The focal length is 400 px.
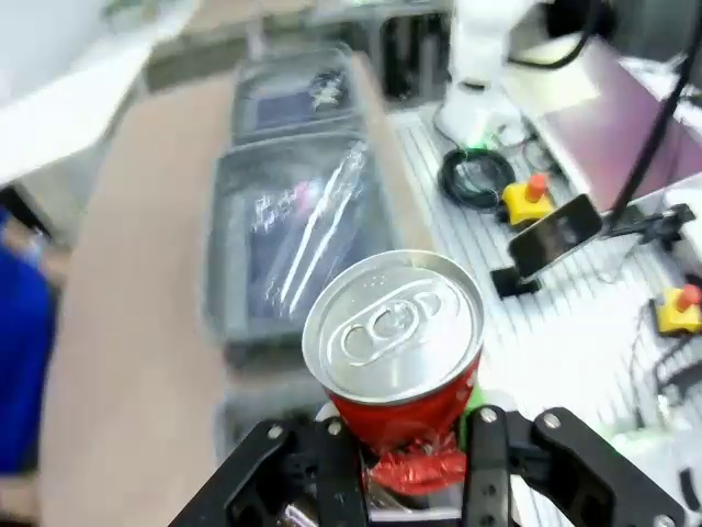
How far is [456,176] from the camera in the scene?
0.779 m

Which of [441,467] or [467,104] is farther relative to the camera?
[467,104]

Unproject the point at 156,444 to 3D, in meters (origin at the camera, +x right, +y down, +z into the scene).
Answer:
(-0.230, 0.206, 0.399)

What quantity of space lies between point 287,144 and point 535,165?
0.569m

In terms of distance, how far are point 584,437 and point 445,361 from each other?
4.3cm

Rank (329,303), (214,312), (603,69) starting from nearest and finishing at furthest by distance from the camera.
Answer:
(329,303)
(214,312)
(603,69)

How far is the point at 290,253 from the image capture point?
20.91 inches

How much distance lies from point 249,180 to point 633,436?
26.75 inches

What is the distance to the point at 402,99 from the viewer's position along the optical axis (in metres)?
2.069

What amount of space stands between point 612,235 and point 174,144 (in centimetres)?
89.6

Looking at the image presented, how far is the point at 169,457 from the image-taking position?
1.280ft

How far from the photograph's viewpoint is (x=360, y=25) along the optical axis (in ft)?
5.593

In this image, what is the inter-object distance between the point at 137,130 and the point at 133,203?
24.8cm

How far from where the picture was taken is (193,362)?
17.97 inches

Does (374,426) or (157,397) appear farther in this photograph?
(157,397)

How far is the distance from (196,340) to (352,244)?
0.241m

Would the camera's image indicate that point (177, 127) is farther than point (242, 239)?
Yes

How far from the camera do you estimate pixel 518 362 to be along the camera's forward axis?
22.62 inches

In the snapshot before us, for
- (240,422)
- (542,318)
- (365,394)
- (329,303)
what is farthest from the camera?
(542,318)

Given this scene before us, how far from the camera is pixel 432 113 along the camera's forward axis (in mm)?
924

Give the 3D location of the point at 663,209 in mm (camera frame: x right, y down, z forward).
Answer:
(620, -119, 611)

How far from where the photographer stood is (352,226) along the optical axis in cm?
54.7

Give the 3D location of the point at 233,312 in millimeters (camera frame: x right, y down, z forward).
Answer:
(-143, 52, 466)
